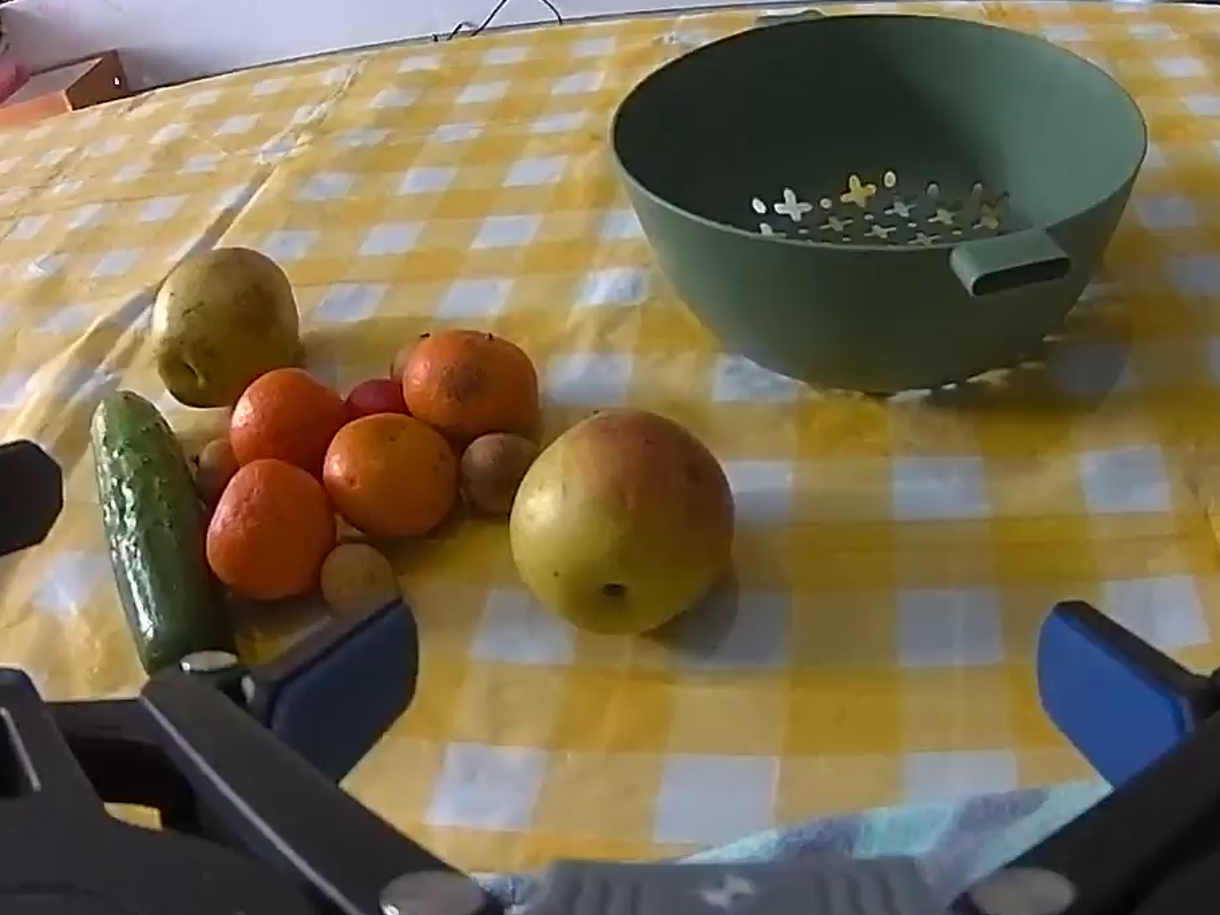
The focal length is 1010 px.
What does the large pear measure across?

6.3 cm

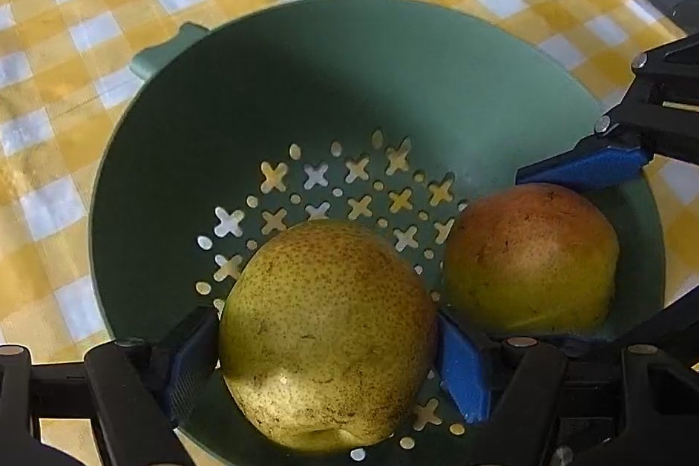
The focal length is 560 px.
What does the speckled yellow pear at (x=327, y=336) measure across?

5.3 cm

